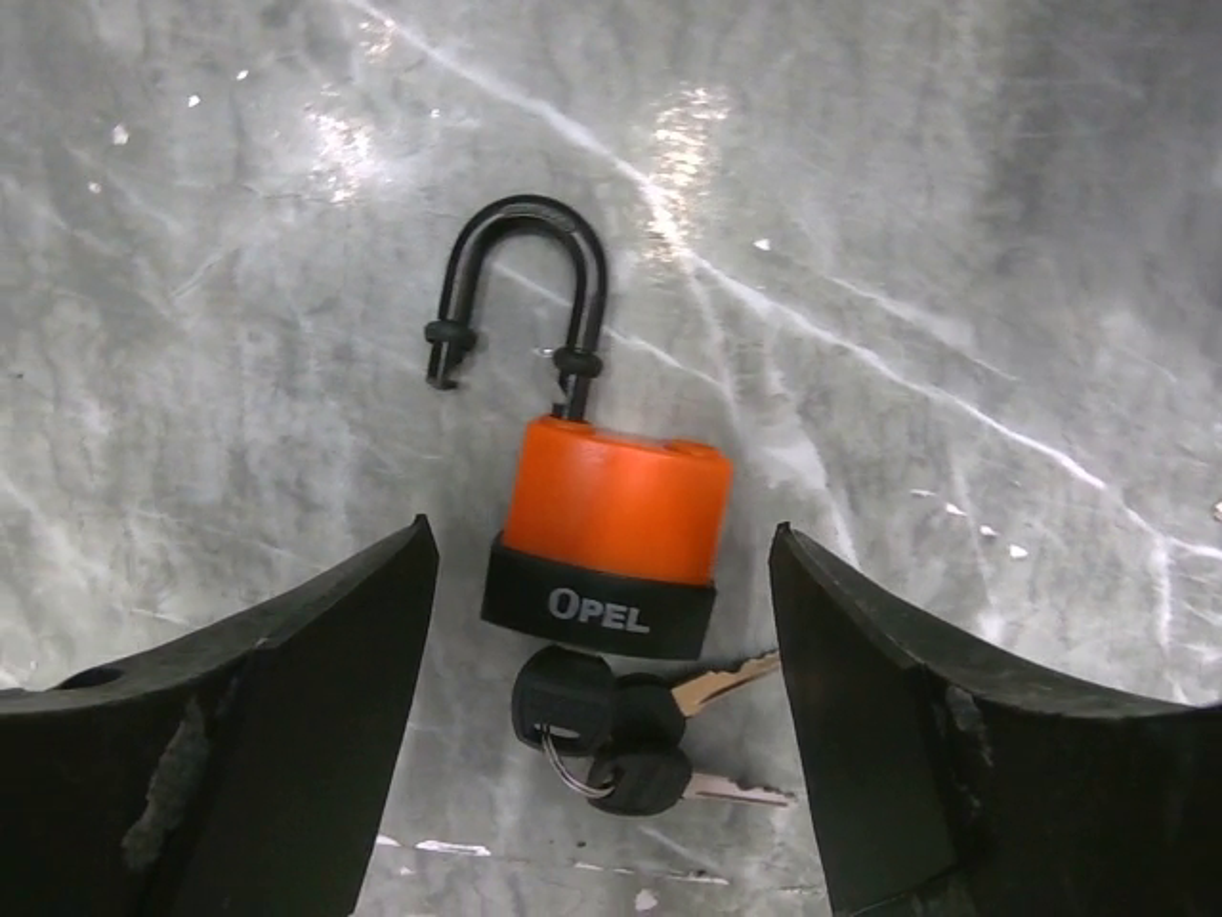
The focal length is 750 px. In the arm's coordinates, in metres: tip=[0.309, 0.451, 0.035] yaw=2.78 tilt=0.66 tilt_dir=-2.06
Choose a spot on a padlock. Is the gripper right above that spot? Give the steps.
Padlock: at (604, 549)
Where the gripper would land: (597, 547)
Gap right in the picture: about 0.002 m
Gap up in the picture: about 0.002 m
Picture right, in the arm's axes = (cos(yaw), sin(yaw)) = (cos(2.78), sin(2.78)) = (-0.935, 0.354)
Picture up, in the arm's axes = (-sin(yaw), cos(yaw)) = (-0.354, -0.935)
Move = gap right * picture right + gap up * picture up = 0.002 * (-0.935, 0.354) + 0.002 * (-0.354, -0.935) = (-0.003, -0.001) m
Target = tip + move = (0.309, 0.451) + (-0.003, -0.001) = (0.306, 0.450) m
Distance to move = sqrt((-0.003)^2 + (-0.001)^2) = 0.003 m
Lined up (within 0.02 m)? 0.003 < 0.02, so yes
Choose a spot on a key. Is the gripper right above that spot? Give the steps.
Key: at (562, 686)
Where the gripper would land: (597, 547)
Gap right in the picture: about -0.008 m
Gap up in the picture: about -0.031 m
Picture right, in the arm's axes = (cos(yaw), sin(yaw)) = (cos(2.78), sin(2.78)) = (-0.935, 0.354)
Picture up, in the arm's axes = (-sin(yaw), cos(yaw)) = (-0.354, -0.935)
Move = gap right * picture right + gap up * picture up = -0.008 * (-0.935, 0.354) + (-0.031) * (-0.354, -0.935) = (0.018, 0.026) m
Target = tip + move = (0.309, 0.451) + (0.018, 0.026) = (0.327, 0.477) m
Distance to move = sqrt(0.018^2 + 0.026^2) = 0.032 m
Lined up (within 0.02 m)? 0.032 >= 0.02, so no
